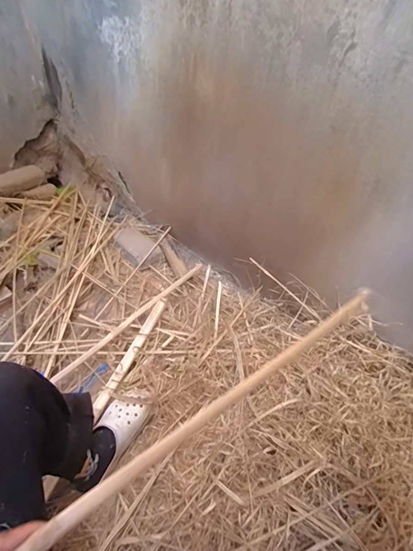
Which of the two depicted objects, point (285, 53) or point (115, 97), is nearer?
point (285, 53)

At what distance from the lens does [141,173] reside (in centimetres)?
134.7

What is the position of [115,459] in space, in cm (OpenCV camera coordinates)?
(-21.2, 43.1, 78.7)

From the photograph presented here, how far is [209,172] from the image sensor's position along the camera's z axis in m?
1.089

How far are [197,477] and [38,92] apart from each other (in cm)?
150.6

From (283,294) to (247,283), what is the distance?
0.630 feet

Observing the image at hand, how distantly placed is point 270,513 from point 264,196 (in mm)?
773

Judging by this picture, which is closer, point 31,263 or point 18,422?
point 18,422

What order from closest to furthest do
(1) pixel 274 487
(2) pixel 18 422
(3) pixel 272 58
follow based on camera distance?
(2) pixel 18 422 → (1) pixel 274 487 → (3) pixel 272 58

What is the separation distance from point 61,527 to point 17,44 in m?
1.549

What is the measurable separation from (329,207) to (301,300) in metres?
0.316

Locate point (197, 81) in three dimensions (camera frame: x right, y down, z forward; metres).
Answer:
(-0.024, -0.512, 0.939)

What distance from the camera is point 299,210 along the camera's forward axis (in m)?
0.917

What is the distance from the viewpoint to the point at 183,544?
2.164ft

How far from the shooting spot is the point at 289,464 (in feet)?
2.371

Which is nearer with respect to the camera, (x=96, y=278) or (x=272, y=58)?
(x=272, y=58)

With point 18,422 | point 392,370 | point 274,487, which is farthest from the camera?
point 392,370

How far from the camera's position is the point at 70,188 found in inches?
61.53

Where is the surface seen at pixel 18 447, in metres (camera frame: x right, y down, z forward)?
(-0.253, 0.233, 0.457)

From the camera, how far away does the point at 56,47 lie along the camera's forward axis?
4.168 feet

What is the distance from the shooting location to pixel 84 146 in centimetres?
149.7

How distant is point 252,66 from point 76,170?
3.700 ft

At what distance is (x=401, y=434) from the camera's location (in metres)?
0.782
